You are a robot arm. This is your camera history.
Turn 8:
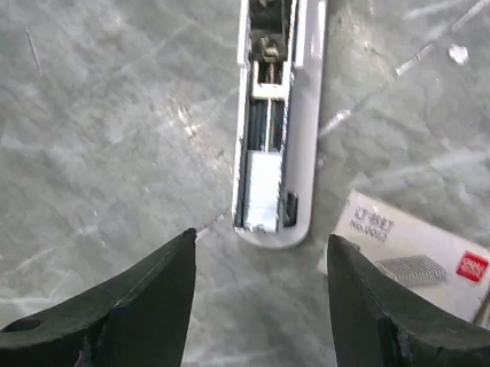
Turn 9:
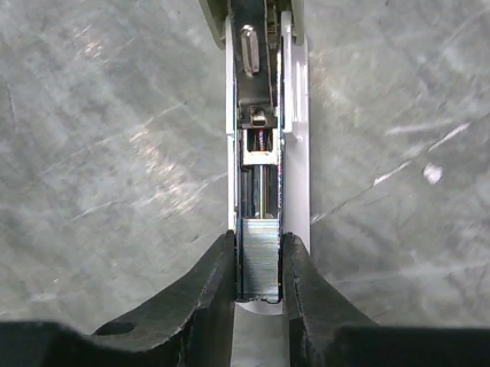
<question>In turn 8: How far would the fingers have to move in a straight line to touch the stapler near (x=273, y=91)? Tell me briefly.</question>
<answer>2.1 inches.</answer>
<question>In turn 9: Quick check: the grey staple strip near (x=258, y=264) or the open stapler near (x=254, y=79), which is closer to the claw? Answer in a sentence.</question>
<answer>The grey staple strip — that one's closer.</answer>
